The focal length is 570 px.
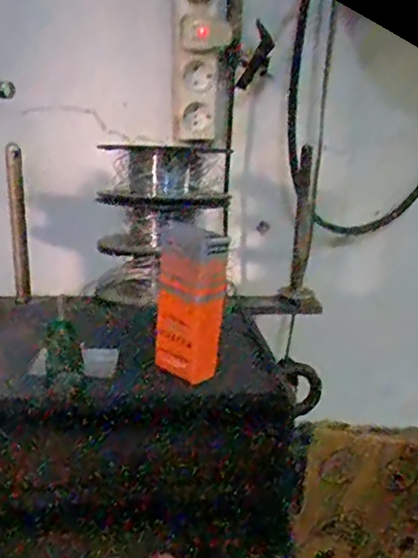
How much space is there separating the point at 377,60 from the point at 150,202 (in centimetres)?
24.7

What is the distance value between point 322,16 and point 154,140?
28.2 cm

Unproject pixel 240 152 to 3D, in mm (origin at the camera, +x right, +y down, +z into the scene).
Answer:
(46, -187, 848)

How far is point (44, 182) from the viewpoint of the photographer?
846 millimetres

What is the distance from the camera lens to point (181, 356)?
395 millimetres

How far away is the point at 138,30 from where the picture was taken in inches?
30.67

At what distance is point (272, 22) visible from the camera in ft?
2.479

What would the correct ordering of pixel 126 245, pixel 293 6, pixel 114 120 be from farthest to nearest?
pixel 114 120 > pixel 293 6 > pixel 126 245

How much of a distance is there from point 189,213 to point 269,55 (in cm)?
34.7

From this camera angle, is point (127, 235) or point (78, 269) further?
point (78, 269)

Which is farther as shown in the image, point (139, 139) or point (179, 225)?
point (139, 139)

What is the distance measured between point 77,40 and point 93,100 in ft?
0.259

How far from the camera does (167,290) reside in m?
0.386

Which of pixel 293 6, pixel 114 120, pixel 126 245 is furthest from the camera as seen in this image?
pixel 114 120

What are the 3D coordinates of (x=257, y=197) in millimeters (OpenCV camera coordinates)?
(73, -124, 871)

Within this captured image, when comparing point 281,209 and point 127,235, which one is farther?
point 281,209

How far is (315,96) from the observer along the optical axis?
79.4cm

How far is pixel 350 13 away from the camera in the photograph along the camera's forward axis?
26.45 inches

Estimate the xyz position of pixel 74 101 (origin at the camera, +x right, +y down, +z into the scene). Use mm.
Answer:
(-189, -248, 803)

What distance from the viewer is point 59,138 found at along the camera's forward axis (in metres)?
0.826

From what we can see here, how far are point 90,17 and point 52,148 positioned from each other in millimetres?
185

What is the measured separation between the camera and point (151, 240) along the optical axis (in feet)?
1.797

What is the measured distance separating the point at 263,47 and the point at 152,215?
360 mm
